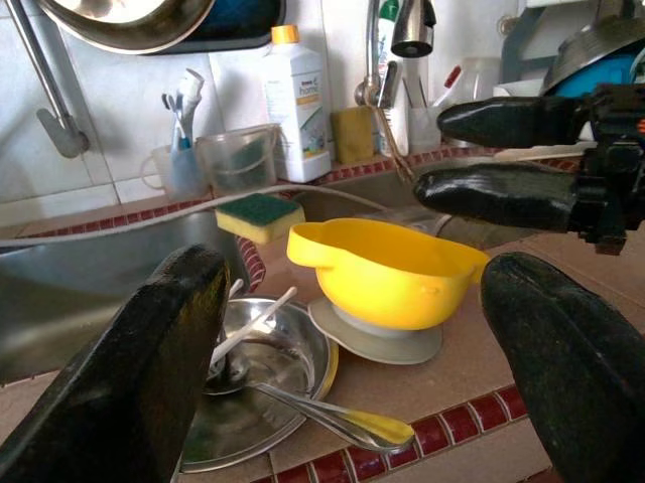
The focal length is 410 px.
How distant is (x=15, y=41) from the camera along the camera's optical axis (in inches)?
20.65

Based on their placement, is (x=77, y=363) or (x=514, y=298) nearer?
(x=77, y=363)

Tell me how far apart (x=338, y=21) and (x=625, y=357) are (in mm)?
687

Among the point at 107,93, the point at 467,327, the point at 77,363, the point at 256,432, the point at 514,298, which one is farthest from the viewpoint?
the point at 107,93

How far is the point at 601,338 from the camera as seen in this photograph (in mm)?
65

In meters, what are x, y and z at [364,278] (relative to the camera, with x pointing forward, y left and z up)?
(0.239, -0.023, -0.023)

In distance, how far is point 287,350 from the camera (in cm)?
28.7

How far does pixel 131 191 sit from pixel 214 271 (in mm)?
624

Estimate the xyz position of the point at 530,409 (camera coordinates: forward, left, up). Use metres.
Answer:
(0.081, -0.041, -0.034)

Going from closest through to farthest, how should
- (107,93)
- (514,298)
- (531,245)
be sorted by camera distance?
(514,298), (531,245), (107,93)

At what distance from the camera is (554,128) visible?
21.9 centimetres

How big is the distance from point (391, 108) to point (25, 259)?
579mm

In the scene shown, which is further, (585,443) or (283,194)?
(283,194)

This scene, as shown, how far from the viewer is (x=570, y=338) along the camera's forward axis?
0.227 ft

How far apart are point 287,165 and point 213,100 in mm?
155

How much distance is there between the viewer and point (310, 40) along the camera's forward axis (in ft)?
2.109

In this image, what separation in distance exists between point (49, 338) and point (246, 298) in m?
0.440

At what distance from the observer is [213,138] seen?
55.5cm

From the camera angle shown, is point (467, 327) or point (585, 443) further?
point (467, 327)

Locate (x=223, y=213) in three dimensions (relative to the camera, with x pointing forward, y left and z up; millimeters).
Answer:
(492, 123, 31)

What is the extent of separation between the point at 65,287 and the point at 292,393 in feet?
1.588

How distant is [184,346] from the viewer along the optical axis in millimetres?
73

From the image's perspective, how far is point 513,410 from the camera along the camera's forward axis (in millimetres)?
236
